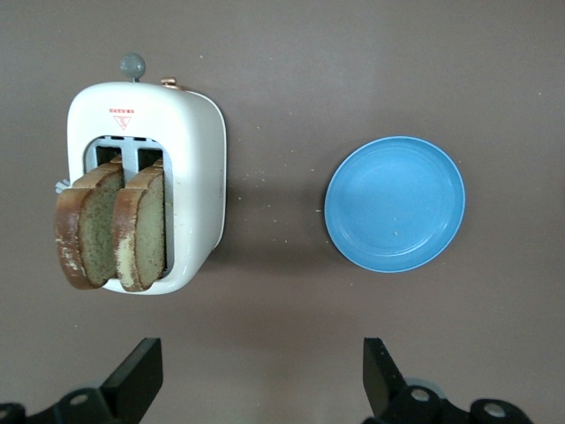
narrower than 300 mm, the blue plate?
Yes
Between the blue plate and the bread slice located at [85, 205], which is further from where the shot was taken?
The blue plate
